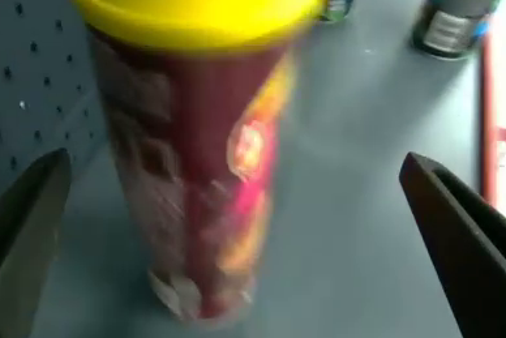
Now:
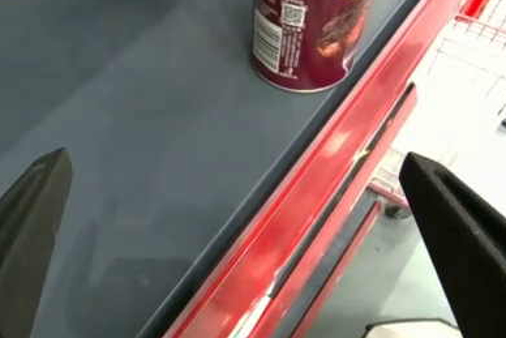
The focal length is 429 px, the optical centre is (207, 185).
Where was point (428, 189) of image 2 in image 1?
on the gripper
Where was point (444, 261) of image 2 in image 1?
on the gripper
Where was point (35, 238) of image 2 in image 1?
on the gripper
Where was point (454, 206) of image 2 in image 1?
on the gripper
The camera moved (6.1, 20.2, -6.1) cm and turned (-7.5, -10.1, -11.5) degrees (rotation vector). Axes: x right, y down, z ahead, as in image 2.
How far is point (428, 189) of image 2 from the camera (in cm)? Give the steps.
In image 1: it moves with the camera, so can't triangulate
Estimated depth: about 11.0 cm
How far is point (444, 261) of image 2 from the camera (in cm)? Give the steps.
In image 1: it moves with the camera, so can't triangulate
Estimated depth: about 10.4 cm
